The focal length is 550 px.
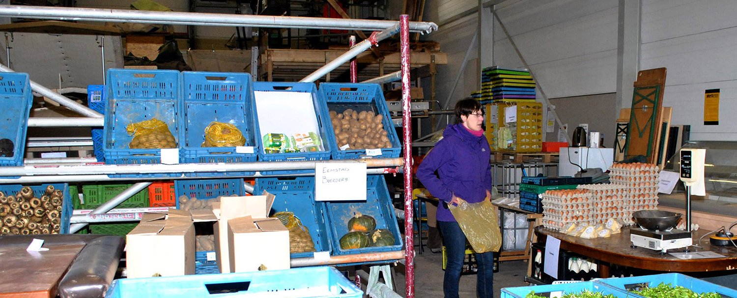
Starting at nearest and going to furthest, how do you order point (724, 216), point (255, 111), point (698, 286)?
point (698, 286) → point (255, 111) → point (724, 216)

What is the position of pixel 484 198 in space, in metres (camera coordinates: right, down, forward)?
(0.87, 0.37, 4.14)

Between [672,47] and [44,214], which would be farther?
[672,47]

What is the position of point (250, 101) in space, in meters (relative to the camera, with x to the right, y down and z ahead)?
(-0.76, -0.31, 3.54)

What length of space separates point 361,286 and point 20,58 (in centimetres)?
512

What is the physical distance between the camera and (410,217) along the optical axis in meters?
3.27

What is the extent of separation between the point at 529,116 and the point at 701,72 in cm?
243

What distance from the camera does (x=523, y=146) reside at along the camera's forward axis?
7500 mm

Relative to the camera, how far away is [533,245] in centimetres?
486

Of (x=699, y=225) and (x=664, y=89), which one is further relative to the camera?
(x=664, y=89)

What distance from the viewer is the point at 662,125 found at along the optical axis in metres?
5.55

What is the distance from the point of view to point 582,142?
251 inches

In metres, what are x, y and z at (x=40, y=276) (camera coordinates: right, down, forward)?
(-1.16, 0.45, 1.94)

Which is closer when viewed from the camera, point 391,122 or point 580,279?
point 391,122

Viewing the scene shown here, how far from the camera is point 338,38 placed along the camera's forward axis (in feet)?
39.7

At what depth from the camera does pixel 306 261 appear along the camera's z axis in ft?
10.2

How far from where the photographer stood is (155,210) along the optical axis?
3539 mm

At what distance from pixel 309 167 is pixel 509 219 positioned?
13.3ft

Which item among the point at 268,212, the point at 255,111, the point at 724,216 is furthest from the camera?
the point at 724,216

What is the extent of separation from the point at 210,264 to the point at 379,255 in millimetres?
975

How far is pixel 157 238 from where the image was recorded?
7.38ft

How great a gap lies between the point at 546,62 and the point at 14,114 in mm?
6521

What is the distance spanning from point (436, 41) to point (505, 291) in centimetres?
946
